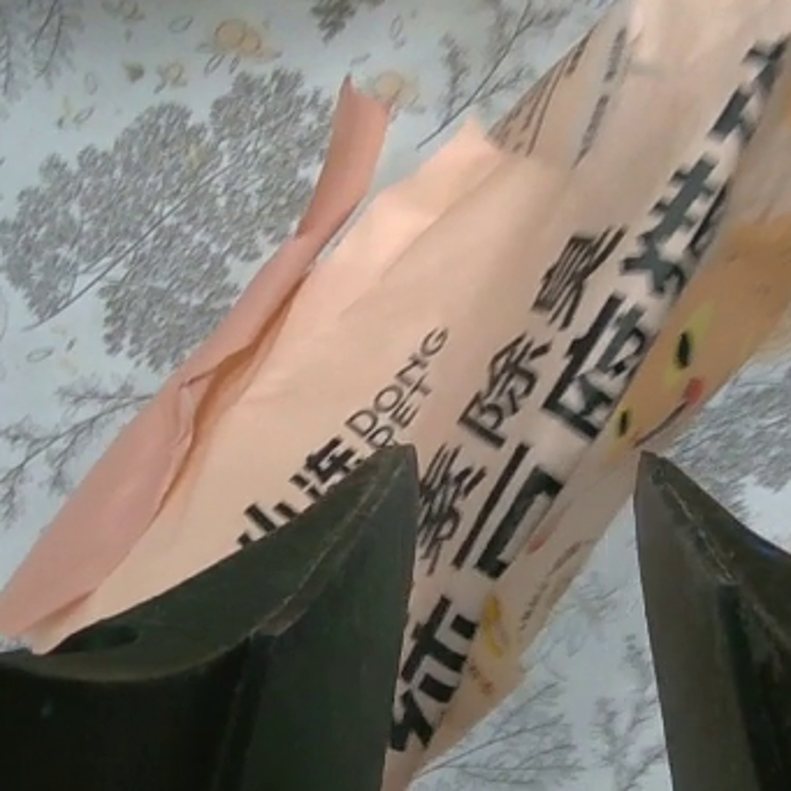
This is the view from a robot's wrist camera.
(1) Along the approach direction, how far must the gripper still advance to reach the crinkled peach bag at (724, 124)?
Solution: About 70 mm along the axis.
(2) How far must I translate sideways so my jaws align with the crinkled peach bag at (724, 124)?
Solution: 39 mm to the right or so.
